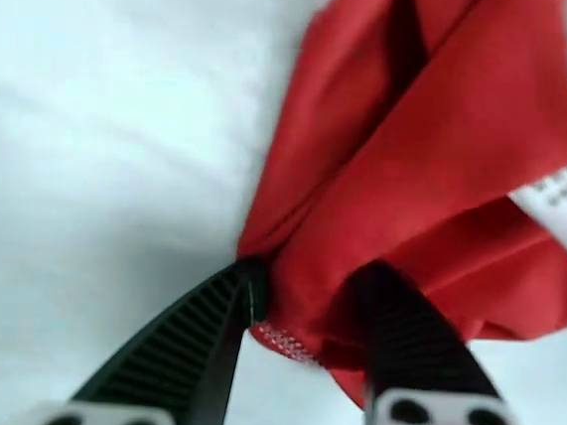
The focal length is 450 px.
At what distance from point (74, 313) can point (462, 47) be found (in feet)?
0.367

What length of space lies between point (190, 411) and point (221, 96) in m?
0.060

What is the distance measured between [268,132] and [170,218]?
31 mm

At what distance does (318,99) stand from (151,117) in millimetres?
36

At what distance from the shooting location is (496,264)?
12.5 cm

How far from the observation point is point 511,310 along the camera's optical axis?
0.420ft

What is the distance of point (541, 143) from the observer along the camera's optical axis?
0.095 metres

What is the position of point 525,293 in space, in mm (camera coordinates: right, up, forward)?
(66, -22, 126)

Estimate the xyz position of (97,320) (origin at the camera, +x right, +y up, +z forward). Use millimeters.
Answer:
(-49, -29, 121)

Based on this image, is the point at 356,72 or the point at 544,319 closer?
the point at 356,72

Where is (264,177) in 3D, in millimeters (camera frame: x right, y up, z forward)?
(-4, 8, 107)

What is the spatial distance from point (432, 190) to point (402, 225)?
11 mm

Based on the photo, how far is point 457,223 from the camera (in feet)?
0.402

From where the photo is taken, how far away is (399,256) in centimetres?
12.7

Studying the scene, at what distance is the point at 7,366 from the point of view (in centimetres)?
12.9

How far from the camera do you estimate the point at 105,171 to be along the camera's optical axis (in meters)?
0.097

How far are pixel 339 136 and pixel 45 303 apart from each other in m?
0.085

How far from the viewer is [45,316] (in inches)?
4.68

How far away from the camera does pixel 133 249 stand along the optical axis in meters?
0.109

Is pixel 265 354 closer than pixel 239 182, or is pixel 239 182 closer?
pixel 239 182
